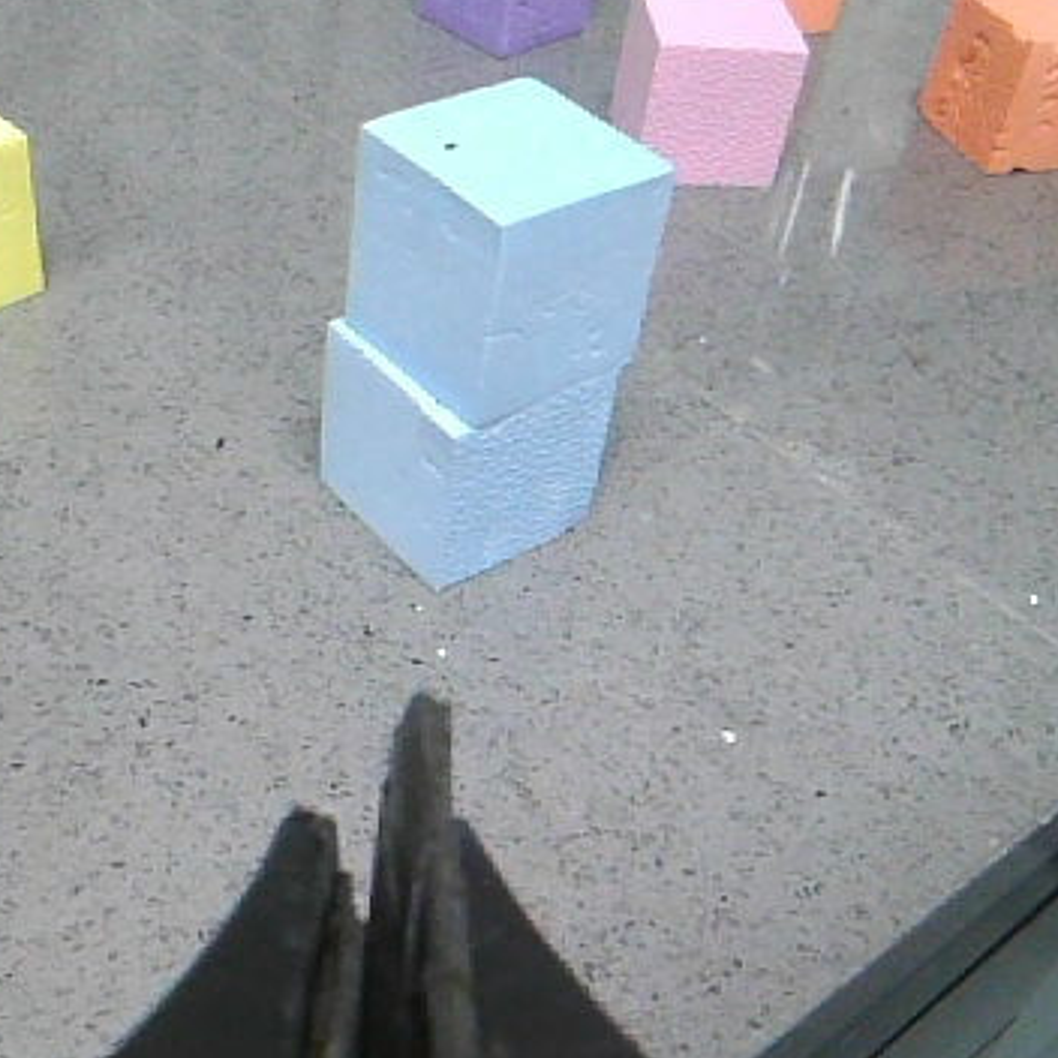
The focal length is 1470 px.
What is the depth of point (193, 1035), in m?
0.079
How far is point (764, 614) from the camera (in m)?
0.431
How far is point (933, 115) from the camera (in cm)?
67.0
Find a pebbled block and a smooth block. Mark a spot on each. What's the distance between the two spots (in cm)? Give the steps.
Pebbled block: pixel (710, 67), depth ≈ 58.0 cm
Smooth block: pixel (512, 217), depth ≈ 34.7 cm
Gap in the image plane ≈ 15.2 cm
Depth gap = 58.0 − 34.7 = 23.3 cm
Distance = √(gap in the image plane² + depth gap²) = √(15.2² + 23.3²) = 27.8 cm
